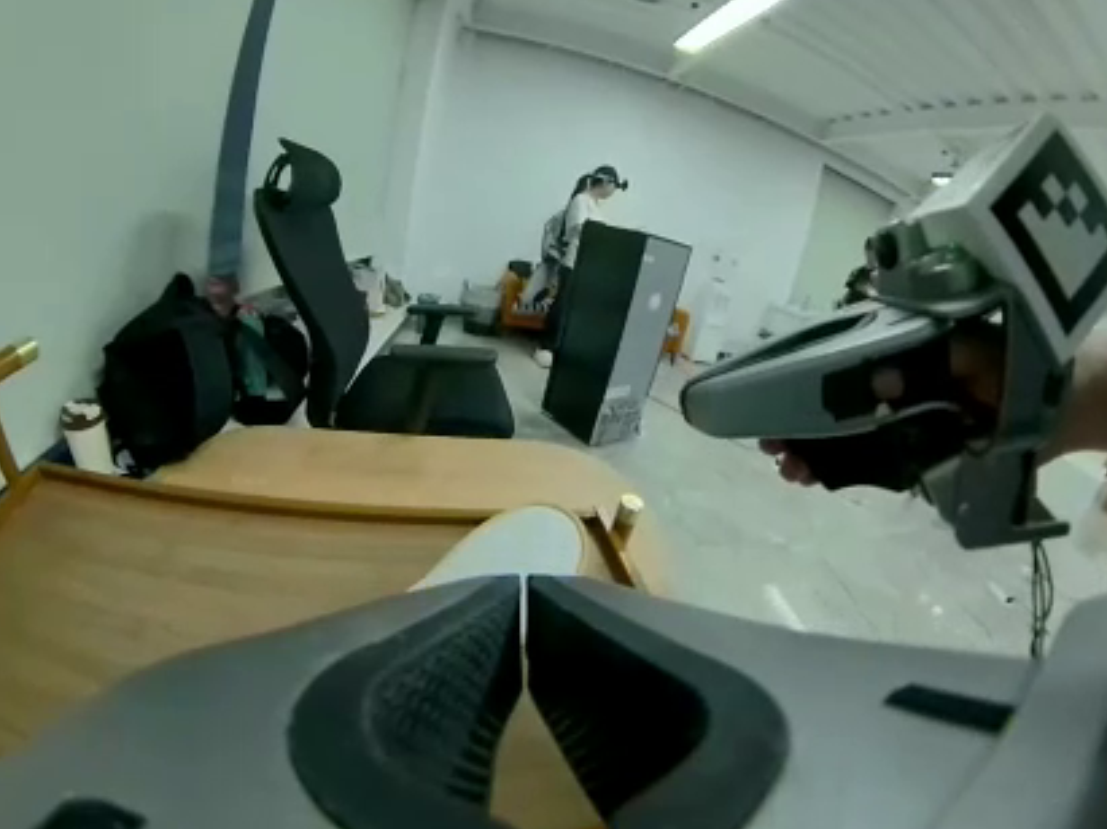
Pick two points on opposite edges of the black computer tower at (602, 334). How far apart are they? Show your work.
Real size ≈ 53.6 cm
Endpoints: (559, 321), (660, 351)
Size in pixels = sqrt((660 - 559)^2 + (351 - 321)^2) = 105 px
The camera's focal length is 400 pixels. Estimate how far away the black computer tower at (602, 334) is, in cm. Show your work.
Distance = focal length * real size / size in pixels = 400 * 53.6 / 105 = 204.2 cm
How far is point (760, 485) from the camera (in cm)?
190.2
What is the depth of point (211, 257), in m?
1.035
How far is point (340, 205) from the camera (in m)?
1.921
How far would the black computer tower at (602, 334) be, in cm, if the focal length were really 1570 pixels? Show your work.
Distance = focal length * real size / size in pixels = 1570 * 53.6 / 105 = 801.4 cm
